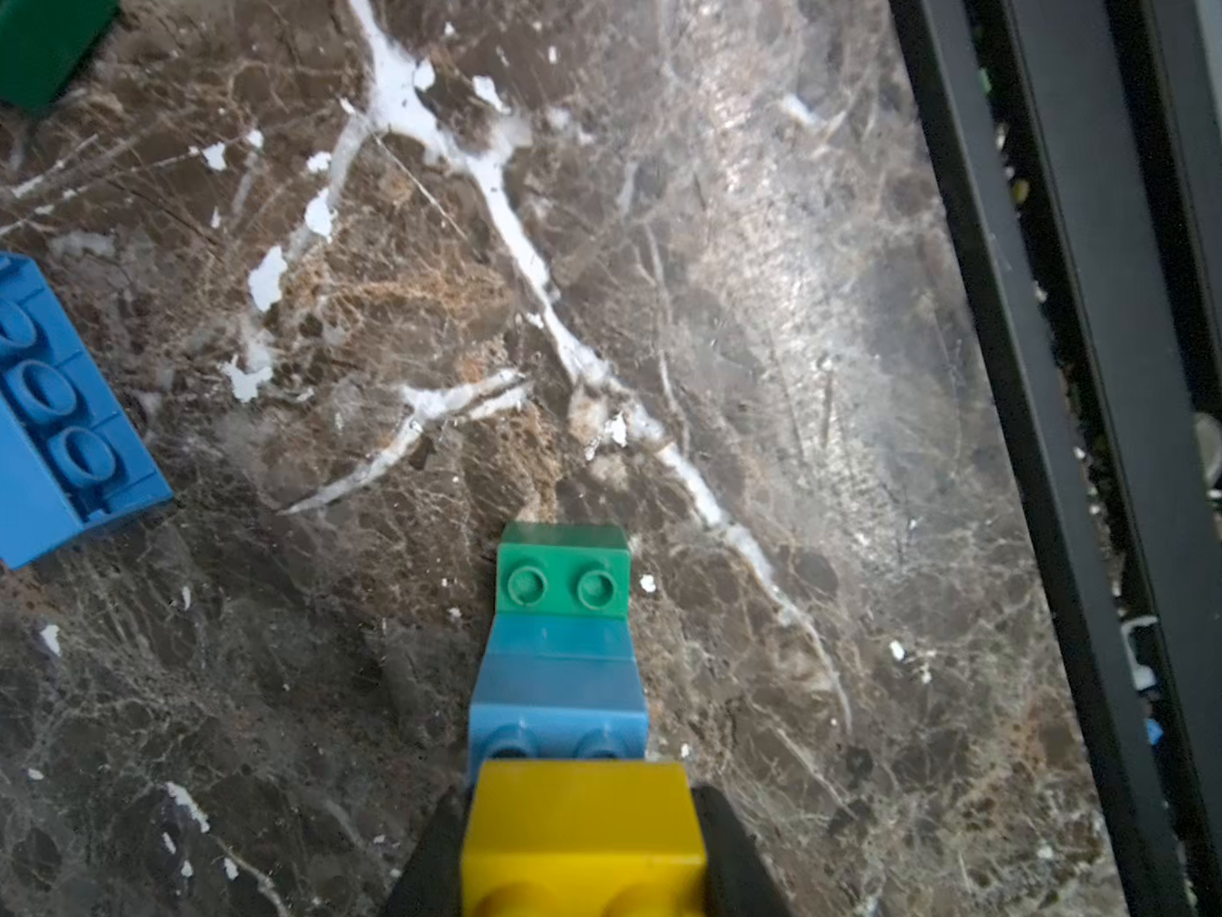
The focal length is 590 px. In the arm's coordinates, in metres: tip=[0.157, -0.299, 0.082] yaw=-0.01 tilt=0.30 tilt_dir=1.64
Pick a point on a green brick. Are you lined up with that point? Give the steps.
Green brick: at (563, 565)
Going straight down, the gripper lands at: (570, 813)
Gap right in the image ≈ -0.003 m
Gap up in the image ≈ 0.024 m
Image right, in the arm's axes = (cos(yaw), sin(yaw)) = (cos(-0.01), sin(-0.01)) = (1.000, -0.010)
Image up, in the arm's axes = (-sin(yaw), cos(yaw)) = (0.010, 1.000)
Move = gap right · image right + gap up · image up = -0.003 · (1.000, -0.010) + 0.024 · (0.010, 1.000) = (-0.003, 0.024) m
Goal = tip + move = (0.157, -0.299) + (-0.003, 0.024) = (0.154, -0.275) m
Length of the move = √((-0.003)² + 0.024²) = 0.024 m
Lined up (within 0.02 m)? 0.024 ≥ 0.02, so no
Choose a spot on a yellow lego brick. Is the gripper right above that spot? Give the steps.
Yellow lego brick: at (581, 848)
Going straight down, the gripper lands at: (570, 813)
Gap right in the image ≈ 0.002 m
Gap up in the image ≈ 0.009 m, after correcting for the viewing angle (in raw pixels, the point is below the landing spot)
Image right, in the arm's axes = (cos(yaw), sin(yaw)) = (cos(-0.01), sin(-0.01)) = (1.000, -0.010)
Image up, in the arm's axes = (-sin(yaw), cos(yaw)) = (0.010, 1.000)
Move = gap right · image right + gap up · image up = 0.002 · (1.000, -0.010) + 0.009 · (0.010, 1.000) = (0.002, 0.009) m
Goal = tip + move = (0.157, -0.299) + (0.002, 0.009) = (0.159, -0.290) m
Length of the move = √(0.002² + 0.009²) = 0.009 m
Lined up (within 0.02 m)? 0.009 < 0.02, so yes
